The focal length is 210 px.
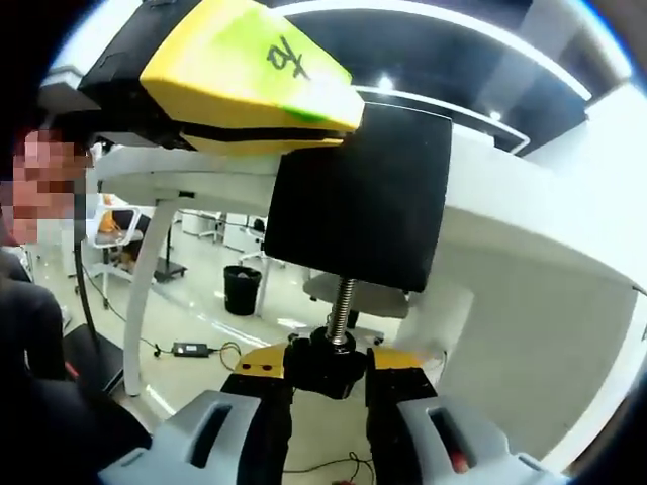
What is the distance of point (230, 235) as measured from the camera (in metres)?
2.940

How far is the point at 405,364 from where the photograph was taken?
8.0 cm

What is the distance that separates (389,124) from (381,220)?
2.8 cm

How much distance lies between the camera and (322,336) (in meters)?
0.093

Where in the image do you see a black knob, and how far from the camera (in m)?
(326, 372), 0.086 m

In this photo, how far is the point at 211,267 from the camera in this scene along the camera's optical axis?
6.573 ft

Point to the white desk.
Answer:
(526, 207)

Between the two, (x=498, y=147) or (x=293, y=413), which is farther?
(x=498, y=147)

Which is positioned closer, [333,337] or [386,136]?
[386,136]

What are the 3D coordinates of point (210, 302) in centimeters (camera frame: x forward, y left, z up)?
(129.1, 86.3, -42.2)

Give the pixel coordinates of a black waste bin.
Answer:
(243, 290)

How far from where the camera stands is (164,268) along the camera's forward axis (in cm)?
136.6

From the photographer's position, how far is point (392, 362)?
0.082 meters

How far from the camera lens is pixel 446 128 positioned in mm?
49

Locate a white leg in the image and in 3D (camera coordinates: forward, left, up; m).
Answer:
[150, 273], at (0.418, 0.498, -0.083)

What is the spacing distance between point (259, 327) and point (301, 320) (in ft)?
1.077

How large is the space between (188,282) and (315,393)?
4.564 feet

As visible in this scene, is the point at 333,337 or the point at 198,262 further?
the point at 198,262

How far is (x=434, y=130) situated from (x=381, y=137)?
0.052 feet

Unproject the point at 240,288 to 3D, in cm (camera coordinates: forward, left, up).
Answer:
(124.3, 58.9, -28.8)

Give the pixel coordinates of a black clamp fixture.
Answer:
(356, 197)

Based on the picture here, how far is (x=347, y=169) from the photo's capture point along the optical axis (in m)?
0.056
